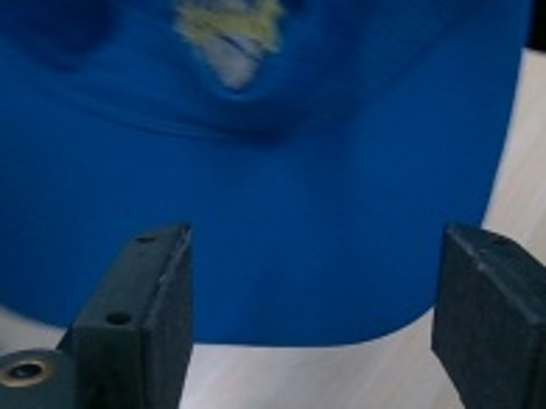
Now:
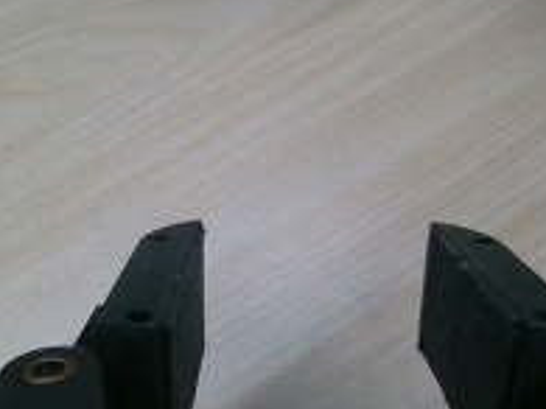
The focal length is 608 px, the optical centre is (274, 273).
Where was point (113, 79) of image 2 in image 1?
out of view
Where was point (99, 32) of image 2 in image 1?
out of view
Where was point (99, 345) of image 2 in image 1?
on the gripper
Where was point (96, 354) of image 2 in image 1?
on the gripper
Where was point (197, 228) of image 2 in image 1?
on the gripper
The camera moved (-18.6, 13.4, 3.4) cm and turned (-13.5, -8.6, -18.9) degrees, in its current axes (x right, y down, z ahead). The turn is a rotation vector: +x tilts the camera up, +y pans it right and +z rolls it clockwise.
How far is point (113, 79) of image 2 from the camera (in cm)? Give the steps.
Match in image 1: out of view, so can't triangulate
Depth by eye ≈ 16.9 cm
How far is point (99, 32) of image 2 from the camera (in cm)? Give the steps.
Match in image 1: out of view, so can't triangulate
Depth by eye ≈ 17.9 cm
